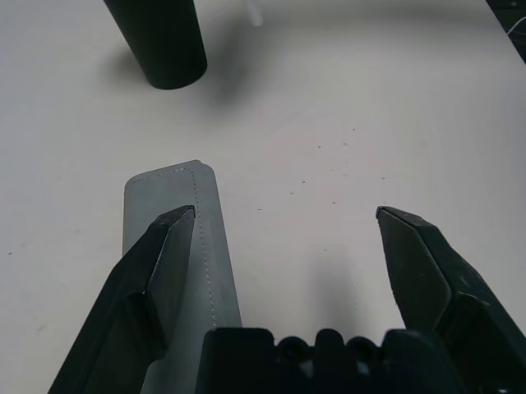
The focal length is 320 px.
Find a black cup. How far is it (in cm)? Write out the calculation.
Position in the image: (160, 41)
Endpoints: (129, 47), (200, 31)
Span in the image = √((200 − 129)² + (47 − 31)²) = 73 px
Physical span ≈ 6.1 cm
Depth = focal length × physical span / span in the image = 320 × 6.1 / 73 = 26.7 cm
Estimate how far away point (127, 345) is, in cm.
7.4
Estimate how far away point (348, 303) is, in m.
0.165
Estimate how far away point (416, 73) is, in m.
0.264
